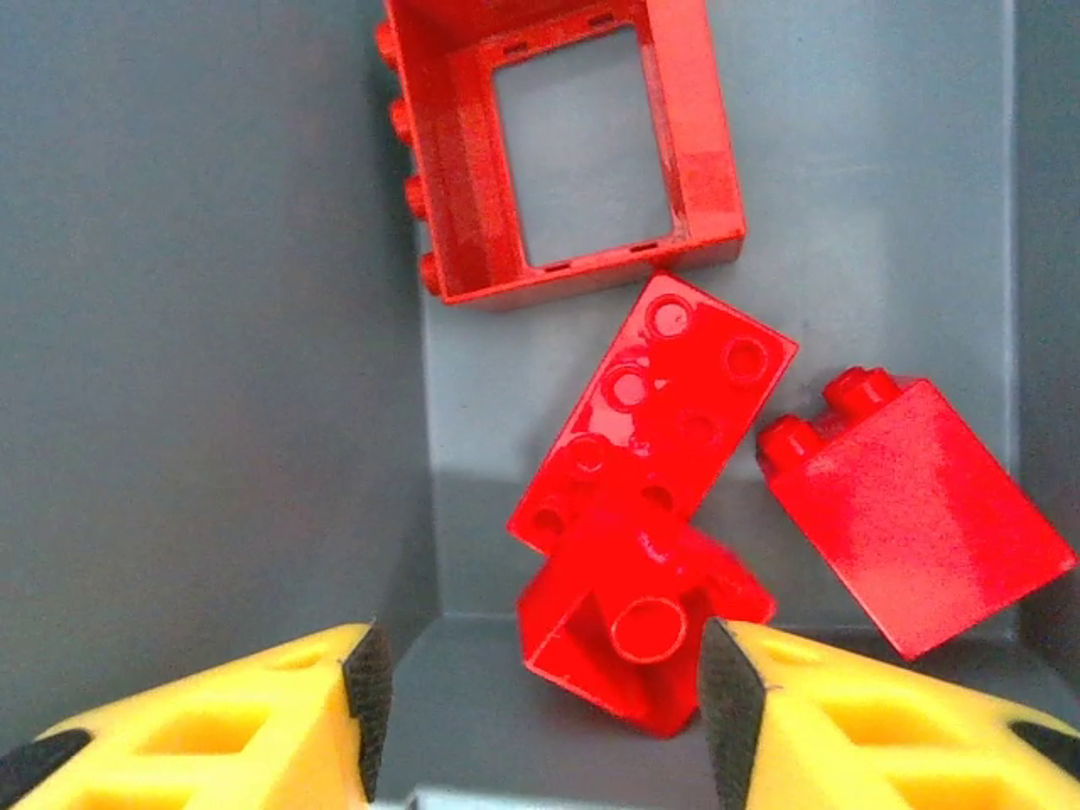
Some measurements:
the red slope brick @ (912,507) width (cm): 3.2
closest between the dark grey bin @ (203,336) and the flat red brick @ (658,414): dark grey bin
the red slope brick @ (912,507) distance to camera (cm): 11.0
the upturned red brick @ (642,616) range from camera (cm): 11.1
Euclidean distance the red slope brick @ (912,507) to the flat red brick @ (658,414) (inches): 1.8
